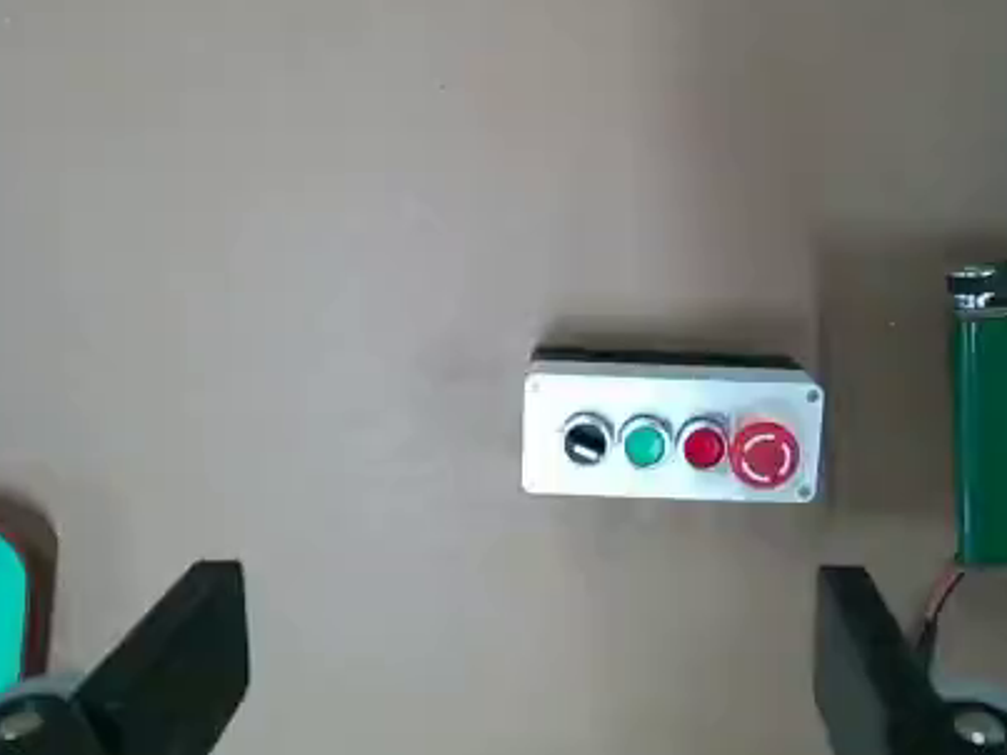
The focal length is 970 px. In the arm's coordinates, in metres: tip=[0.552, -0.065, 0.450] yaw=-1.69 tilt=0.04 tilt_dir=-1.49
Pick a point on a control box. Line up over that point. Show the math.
Control box: at (673, 431)
Going straight down, the gripper lands at: (563, 260)
Gap right in the image ≈ 0.062 m
Gap up in the image ≈ -0.089 m
Image right, in the arm's axes = (cos(yaw), sin(yaw)) = (cos(-1.69), sin(-1.69)) = (-0.119, -0.993)
Image up, in the arm's axes = (-sin(yaw), cos(yaw)) = (0.993, -0.119)
Move = gap right × image right + gap up × image up = 0.062 × (-0.119, -0.993) + (-0.089) × (0.993, -0.119) = (-0.096, -0.051) m
Goal = tip + move = (0.552, -0.065) + (-0.096, -0.051) = (0.456, -0.116) m
Length of the move = √((-0.096)² + (-0.051)²) = 0.109 m
Lined up to begin with (within 0.02 m)? 0.109 ≥ 0.02, so no
